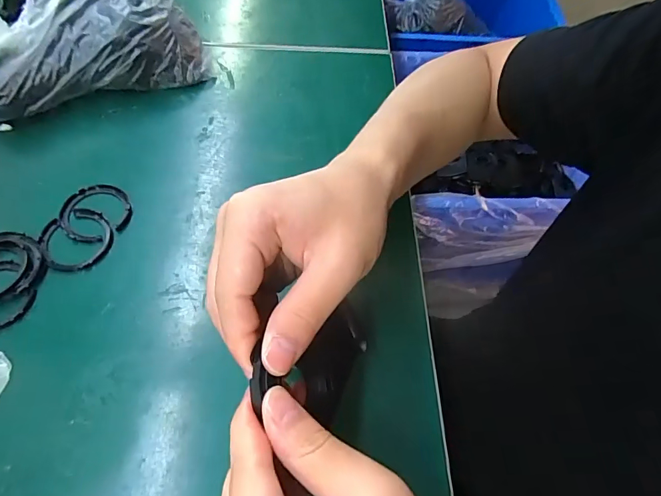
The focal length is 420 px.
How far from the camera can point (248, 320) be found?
17.9 cm

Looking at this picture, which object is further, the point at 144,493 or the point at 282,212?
the point at 144,493

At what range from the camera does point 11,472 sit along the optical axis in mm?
222

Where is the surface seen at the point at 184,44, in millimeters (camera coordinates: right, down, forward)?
(-133, -184, 370)

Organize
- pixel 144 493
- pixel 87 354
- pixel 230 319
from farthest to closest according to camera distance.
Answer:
pixel 87 354
pixel 144 493
pixel 230 319

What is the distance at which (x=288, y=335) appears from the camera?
0.177 metres

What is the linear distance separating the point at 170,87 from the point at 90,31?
74mm

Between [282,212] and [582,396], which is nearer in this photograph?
[282,212]

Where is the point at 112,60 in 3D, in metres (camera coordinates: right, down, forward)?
(-0.186, -0.160, 0.344)

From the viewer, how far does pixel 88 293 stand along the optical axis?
276 millimetres

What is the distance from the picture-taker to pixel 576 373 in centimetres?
32.6

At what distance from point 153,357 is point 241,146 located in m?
0.188

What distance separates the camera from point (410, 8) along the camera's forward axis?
3.792 ft

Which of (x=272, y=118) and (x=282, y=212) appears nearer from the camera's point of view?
(x=282, y=212)

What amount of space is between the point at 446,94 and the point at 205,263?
214 millimetres

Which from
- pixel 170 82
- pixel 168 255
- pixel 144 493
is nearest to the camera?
pixel 144 493

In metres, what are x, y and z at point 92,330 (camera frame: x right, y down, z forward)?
(-0.156, 0.054, 0.264)

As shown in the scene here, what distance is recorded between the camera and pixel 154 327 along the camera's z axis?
0.888 ft

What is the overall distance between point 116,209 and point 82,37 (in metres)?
0.147

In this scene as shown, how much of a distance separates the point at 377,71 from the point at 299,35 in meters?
0.090

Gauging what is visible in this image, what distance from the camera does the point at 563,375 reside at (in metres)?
0.329

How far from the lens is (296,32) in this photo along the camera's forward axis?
0.434 m

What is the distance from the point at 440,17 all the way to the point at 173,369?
1199 mm
